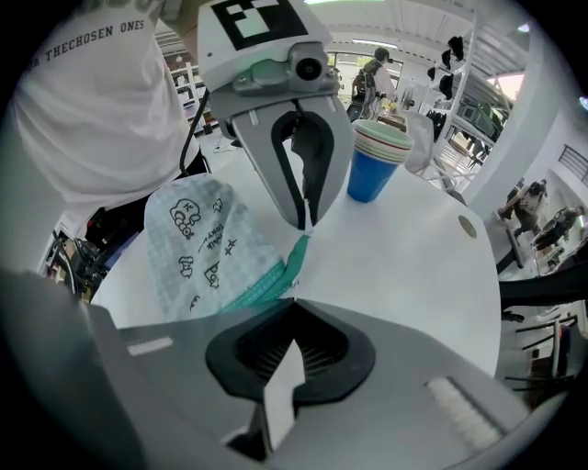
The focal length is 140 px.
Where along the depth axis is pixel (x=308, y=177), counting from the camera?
The camera is 12 cm from pixel (x=308, y=177).

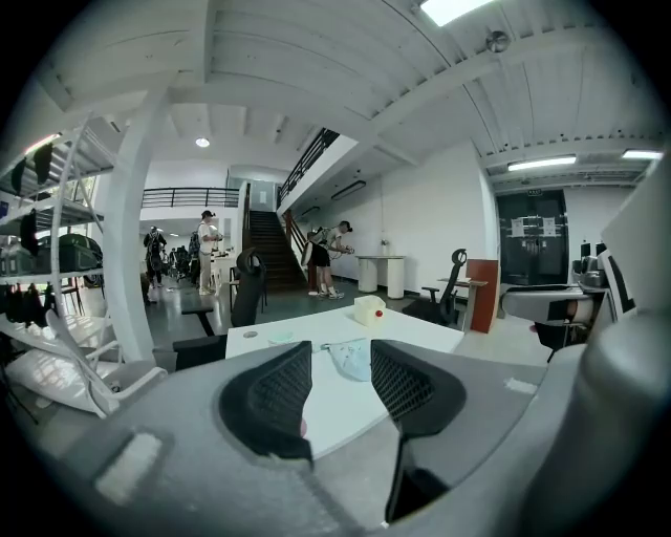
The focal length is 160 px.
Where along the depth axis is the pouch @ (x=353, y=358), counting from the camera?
The camera is 38 cm from the pouch @ (x=353, y=358).

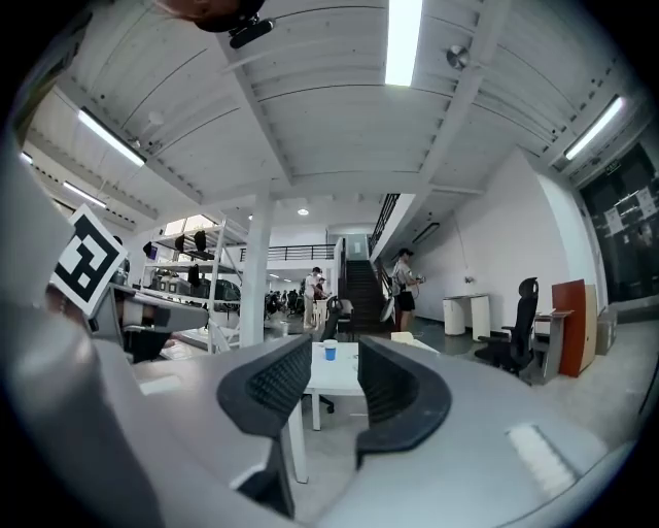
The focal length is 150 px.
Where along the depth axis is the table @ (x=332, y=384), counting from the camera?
The camera is 51 cm from the table @ (x=332, y=384).

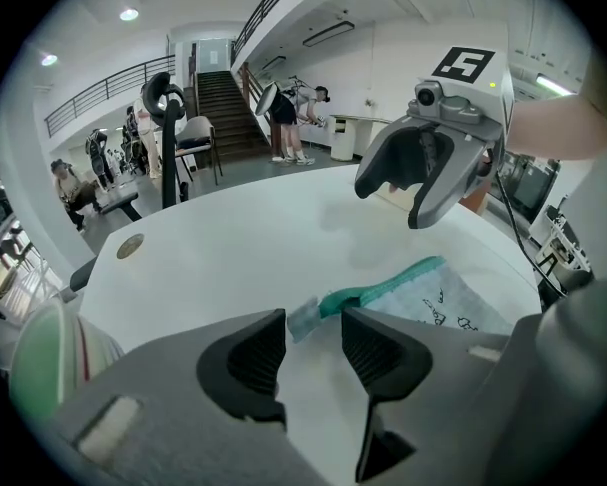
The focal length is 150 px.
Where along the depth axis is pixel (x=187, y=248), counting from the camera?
The camera is 17 cm from pixel (x=187, y=248).

